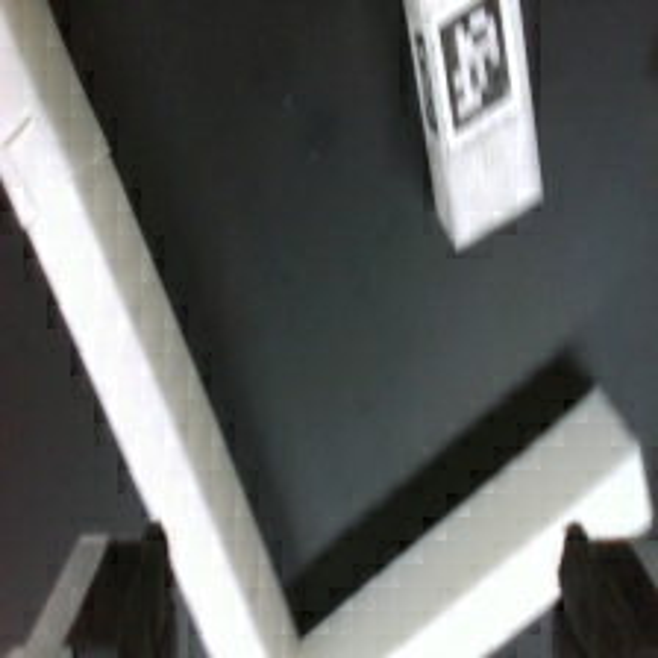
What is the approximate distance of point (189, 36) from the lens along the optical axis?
170mm

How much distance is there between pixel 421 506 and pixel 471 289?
5.9 centimetres

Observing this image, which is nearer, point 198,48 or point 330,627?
point 198,48

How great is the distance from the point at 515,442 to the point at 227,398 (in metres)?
0.124

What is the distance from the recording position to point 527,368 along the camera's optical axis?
196 millimetres

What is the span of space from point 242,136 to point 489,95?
89 millimetres

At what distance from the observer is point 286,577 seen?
0.211 meters

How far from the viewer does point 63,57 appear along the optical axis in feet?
0.542

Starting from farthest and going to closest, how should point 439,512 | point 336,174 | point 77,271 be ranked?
point 439,512 → point 336,174 → point 77,271

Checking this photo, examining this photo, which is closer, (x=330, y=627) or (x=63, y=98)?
(x=63, y=98)

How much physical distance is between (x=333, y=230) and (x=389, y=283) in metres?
0.026

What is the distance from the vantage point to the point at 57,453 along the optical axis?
199 millimetres

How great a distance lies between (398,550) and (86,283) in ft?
0.460

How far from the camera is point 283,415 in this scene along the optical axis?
0.645ft

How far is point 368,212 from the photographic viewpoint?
0.183 meters

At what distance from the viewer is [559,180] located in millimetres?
183

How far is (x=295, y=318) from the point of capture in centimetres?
18.9

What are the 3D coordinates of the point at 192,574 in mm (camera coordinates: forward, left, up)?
(180, 55, -55)

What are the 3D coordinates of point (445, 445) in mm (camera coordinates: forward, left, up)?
(201, -48, -29)

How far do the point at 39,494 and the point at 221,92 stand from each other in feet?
0.421

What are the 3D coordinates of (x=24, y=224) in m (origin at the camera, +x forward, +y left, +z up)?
(0.154, 0.102, 0.018)

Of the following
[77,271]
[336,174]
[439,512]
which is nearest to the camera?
[77,271]
